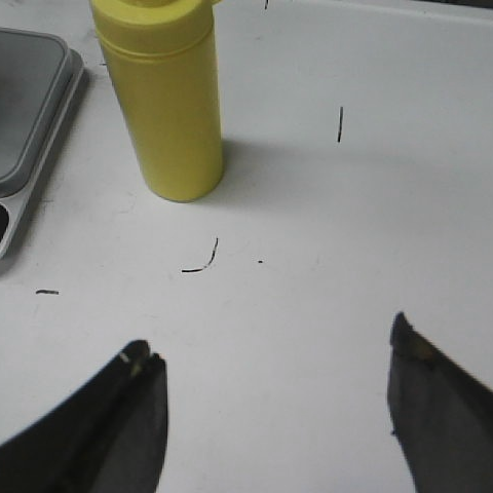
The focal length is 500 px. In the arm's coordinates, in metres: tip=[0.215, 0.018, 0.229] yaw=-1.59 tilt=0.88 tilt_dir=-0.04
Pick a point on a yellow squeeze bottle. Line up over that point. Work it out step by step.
Yellow squeeze bottle: pixel (157, 43)
Going straight down, the gripper lands at: (270, 468)
Gap right in the image ≈ -0.054 m
Gap up in the image ≈ 0.180 m
Image right, in the arm's axes = (cos(yaw), sin(yaw)) = (cos(-1.59), sin(-1.59)) = (-0.019, -1.000)
Image up, in the arm's axes = (-sin(yaw), cos(yaw)) = (1.000, -0.019)
Move = gap right × image right + gap up × image up = -0.054 × (-0.019, -1.000) + 0.180 × (1.000, -0.019) = (0.181, 0.051) m
New position = tip + move = (0.215, 0.018) + (0.181, 0.051) = (0.396, 0.069) m
Distance to move = √(0.181² + 0.051²) = 0.188 m
Lined up already (within 0.02 m)? 0.188 ≥ 0.02, so no
